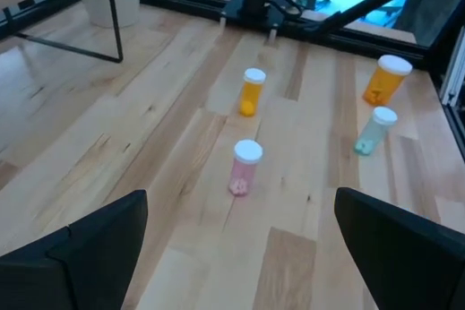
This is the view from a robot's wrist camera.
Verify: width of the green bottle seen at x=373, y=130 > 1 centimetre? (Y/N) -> Y
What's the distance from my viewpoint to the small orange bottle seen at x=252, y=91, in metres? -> approximately 0.378 metres
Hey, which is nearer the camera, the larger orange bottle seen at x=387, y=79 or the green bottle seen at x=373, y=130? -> the green bottle
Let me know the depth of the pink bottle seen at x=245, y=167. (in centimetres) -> approximately 27.4 centimetres
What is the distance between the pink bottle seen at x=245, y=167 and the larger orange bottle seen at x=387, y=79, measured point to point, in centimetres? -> approximately 29.7 centimetres
